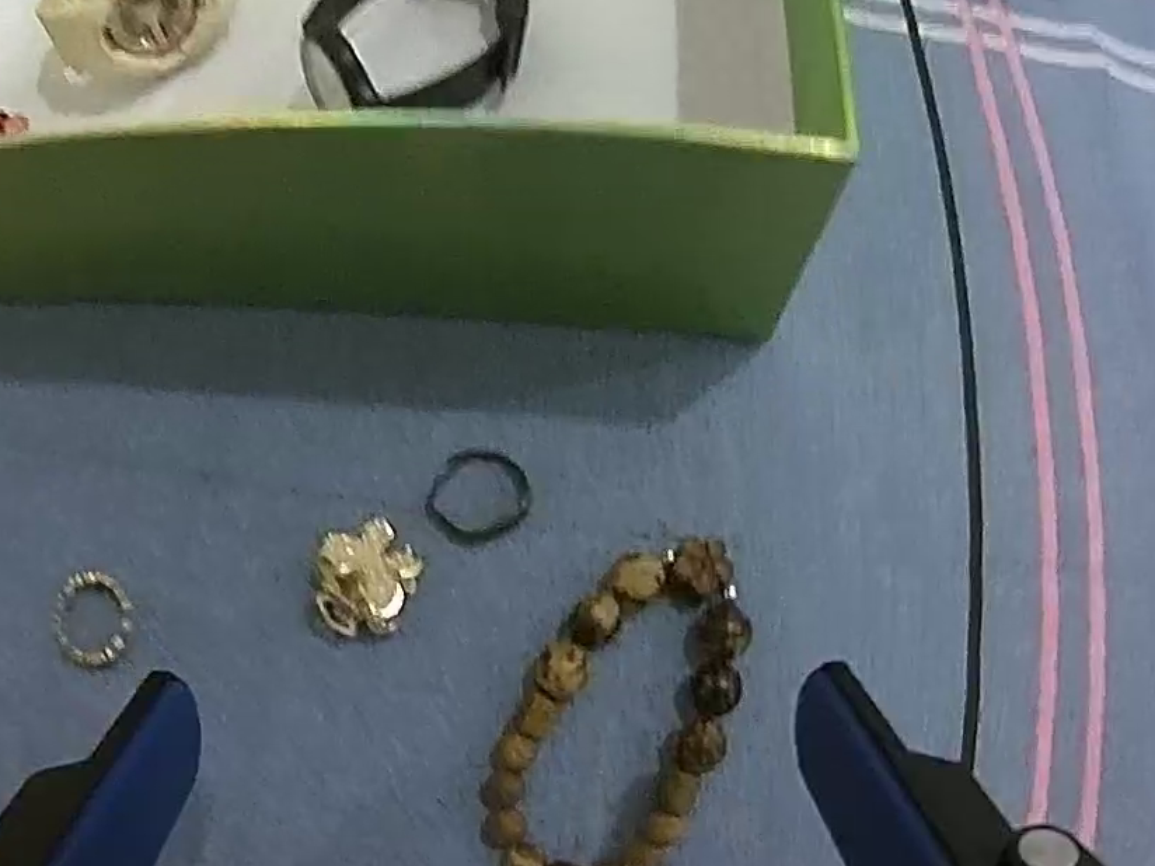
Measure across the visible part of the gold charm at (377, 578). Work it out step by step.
True span ≈ 2.2 cm
Opposite edges: (310, 578), (421, 578)
Span in the image = 421 - 310 = 111 px
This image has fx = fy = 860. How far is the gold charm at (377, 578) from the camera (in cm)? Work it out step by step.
Distance = focal length · true span / span in the image = 860 · 2.2 / 111 = 17.0 cm
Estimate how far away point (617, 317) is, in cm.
18.9
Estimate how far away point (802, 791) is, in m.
0.162
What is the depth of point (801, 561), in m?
0.177
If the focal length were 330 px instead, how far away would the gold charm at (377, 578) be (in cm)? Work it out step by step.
Distance = focal length · true span / span in the image = 330 · 2.2 / 111 = 6.5 cm
